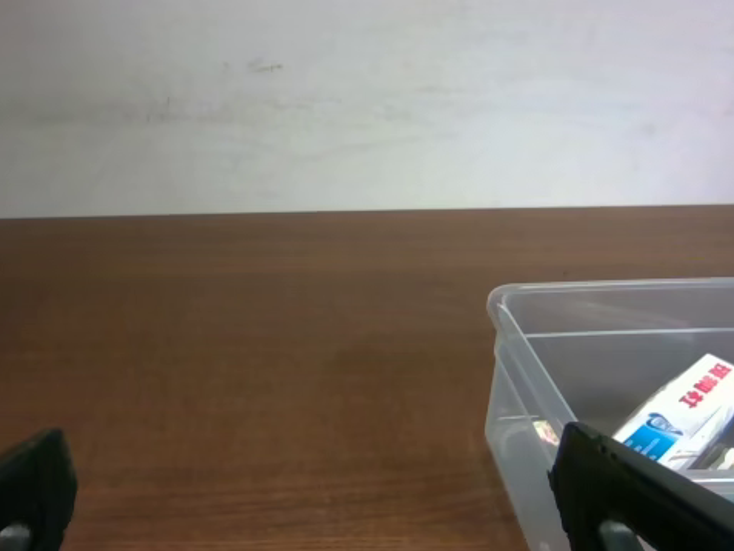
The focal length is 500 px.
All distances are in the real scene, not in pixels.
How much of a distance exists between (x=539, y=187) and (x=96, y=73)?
0.53 m

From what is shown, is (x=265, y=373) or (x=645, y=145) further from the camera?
(x=645, y=145)

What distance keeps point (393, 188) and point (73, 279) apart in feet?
1.21

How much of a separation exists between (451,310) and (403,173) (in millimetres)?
221

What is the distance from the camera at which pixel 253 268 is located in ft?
1.62

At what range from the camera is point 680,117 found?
61.6 cm

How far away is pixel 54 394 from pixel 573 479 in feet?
1.16

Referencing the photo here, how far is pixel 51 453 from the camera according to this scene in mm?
83

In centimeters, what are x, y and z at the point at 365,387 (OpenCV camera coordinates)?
(-0.2, 7.9, 35.8)

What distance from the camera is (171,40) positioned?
50.1 centimetres

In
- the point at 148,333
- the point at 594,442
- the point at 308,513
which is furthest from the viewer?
the point at 148,333

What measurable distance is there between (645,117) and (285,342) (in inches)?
19.74

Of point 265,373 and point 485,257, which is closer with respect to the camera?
point 265,373

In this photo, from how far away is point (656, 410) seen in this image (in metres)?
0.28

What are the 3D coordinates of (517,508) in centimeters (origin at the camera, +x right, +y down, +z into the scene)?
(8.2, 12.9, 28.3)

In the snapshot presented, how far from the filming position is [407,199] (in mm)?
623

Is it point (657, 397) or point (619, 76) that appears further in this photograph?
point (619, 76)

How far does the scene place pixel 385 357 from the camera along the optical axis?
1.267 feet

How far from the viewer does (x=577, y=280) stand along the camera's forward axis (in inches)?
19.67

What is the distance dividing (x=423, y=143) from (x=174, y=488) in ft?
1.49

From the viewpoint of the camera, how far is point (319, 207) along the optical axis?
61.3cm

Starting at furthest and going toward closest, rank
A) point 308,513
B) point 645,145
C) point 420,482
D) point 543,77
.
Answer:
point 645,145, point 543,77, point 420,482, point 308,513

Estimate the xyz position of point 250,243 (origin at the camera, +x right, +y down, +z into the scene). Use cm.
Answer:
(-12.9, -3.5, 54.0)
